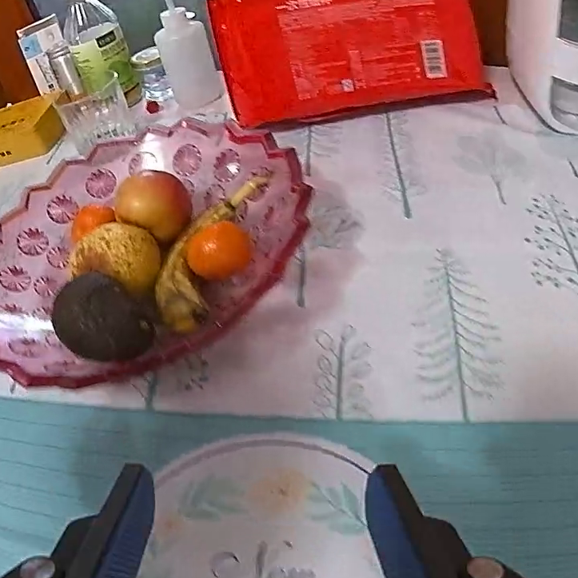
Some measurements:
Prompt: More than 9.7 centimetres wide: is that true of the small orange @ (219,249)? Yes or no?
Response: No.

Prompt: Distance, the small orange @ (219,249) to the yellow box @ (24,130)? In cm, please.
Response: 41.9

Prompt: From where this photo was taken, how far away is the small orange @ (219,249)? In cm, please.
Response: 32.5

